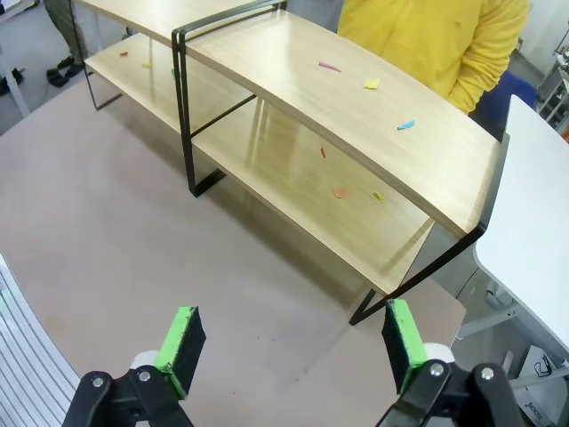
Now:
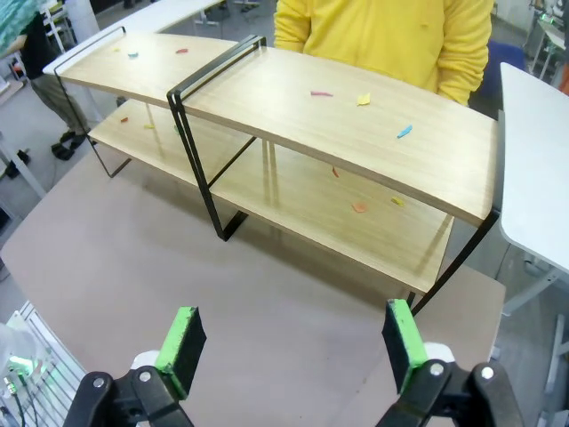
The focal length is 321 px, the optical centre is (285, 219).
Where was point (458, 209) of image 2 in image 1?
[443, 216]
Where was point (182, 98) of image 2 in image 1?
[187, 39]
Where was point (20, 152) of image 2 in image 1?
[14, 70]
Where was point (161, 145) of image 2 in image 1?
[154, 86]
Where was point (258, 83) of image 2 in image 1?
[268, 42]
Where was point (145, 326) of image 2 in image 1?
[97, 266]
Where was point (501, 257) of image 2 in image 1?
[465, 281]
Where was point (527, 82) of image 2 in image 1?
[534, 121]
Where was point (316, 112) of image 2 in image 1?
[320, 83]
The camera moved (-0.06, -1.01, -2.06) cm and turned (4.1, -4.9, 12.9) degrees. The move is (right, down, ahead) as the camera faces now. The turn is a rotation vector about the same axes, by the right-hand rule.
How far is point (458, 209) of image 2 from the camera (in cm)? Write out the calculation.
Same point in image 1: (443, 216)
Lens distortion: too large to triangulate
Estimated depth ≈ 28.5 cm
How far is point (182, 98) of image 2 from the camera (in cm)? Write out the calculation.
Same point in image 1: (187, 39)
Lens distortion: too large to triangulate
Estimated depth ≈ 39.1 cm
